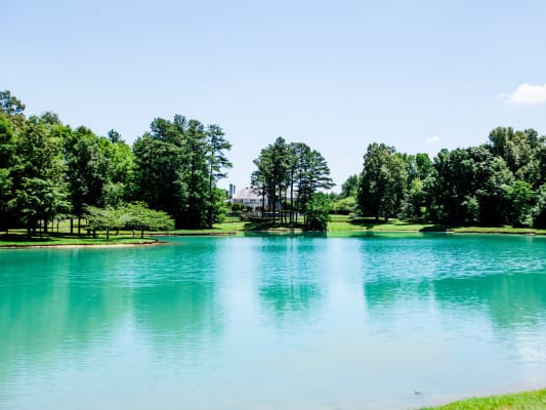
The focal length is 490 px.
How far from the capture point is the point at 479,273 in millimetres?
29754

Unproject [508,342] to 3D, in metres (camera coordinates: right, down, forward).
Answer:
(6.92, 4.05, 14.17)

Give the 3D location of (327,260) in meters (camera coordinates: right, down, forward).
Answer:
(4.25, 4.37, 38.12)

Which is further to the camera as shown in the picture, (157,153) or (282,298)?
(157,153)

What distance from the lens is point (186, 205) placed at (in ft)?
252

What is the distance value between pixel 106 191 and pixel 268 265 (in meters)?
35.0

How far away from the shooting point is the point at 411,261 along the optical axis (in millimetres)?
36613

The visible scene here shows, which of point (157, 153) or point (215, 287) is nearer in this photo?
point (215, 287)

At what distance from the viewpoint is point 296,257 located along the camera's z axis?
41.2 metres

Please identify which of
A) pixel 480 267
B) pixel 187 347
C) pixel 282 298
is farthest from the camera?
pixel 480 267

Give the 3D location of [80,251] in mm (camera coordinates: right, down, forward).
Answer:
(-18297, 4433, 46966)

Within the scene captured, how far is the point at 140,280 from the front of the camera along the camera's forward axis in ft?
90.7

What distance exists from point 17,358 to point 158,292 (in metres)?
10.4

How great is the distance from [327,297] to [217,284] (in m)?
6.78

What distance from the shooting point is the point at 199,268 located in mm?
33550

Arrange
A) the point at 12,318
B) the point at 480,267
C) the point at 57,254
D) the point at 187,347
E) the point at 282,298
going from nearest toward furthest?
the point at 187,347 < the point at 12,318 < the point at 282,298 < the point at 480,267 < the point at 57,254

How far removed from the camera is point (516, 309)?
62.6 feet

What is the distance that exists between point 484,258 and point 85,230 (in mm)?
52802

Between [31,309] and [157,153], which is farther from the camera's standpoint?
[157,153]

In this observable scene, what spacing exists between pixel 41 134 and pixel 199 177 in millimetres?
27614

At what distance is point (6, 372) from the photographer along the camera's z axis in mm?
12057

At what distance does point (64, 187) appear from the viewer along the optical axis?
190 ft

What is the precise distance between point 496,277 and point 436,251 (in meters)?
17.2
